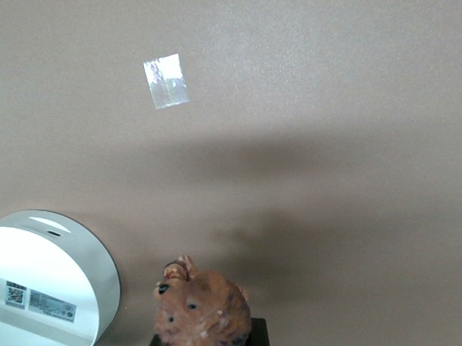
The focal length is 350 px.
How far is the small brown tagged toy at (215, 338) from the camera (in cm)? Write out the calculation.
Actual span ≈ 3.1 cm
Opposite edges: (159, 338), (246, 338)
Span in pixels = 246 - 159 = 87 px
Distance = focal length × actual span / span in pixels = 350 × 3.1 / 87 = 12.5 cm
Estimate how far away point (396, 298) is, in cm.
25.5
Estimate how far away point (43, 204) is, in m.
0.255
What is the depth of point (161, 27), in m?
0.216
